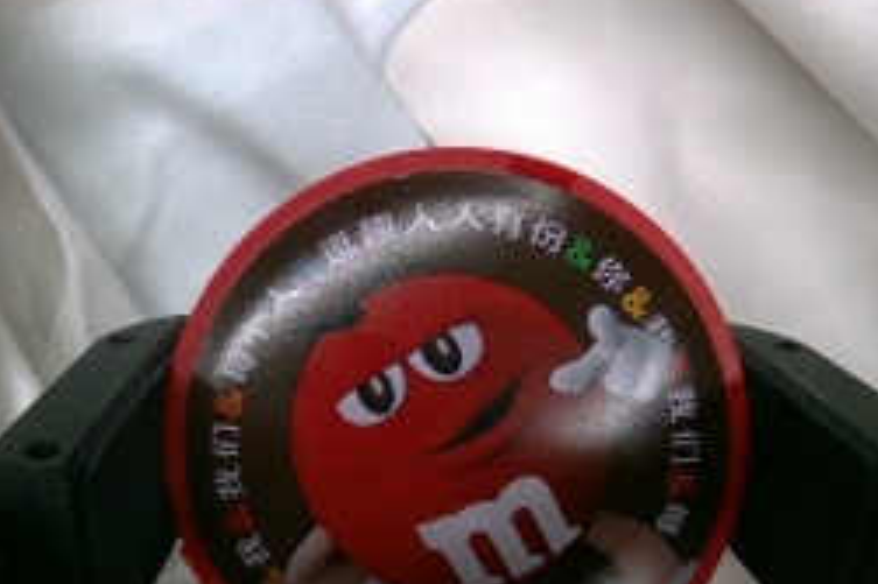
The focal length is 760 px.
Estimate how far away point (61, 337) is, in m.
0.15
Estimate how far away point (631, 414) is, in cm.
7.1
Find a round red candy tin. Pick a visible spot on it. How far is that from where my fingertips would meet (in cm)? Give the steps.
Where the fingertips would meet: pixel (463, 384), depth: about 11.2 cm
Round red candy tin: pixel (459, 389), depth: about 7.0 cm
Forward = object depth - fingertip depth = 7.0 - 11.2 = -4.2 cm
Right of the fingertips: about -0.4 cm
Down from the fingertips: about 0.0 cm
Total distance = sqrt(forward^2 + right^2 + down^2) = sqrt((-4.2)^2 + (-0.4)^2 + 0.0^2) = 4.2 cm
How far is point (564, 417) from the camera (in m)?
0.07
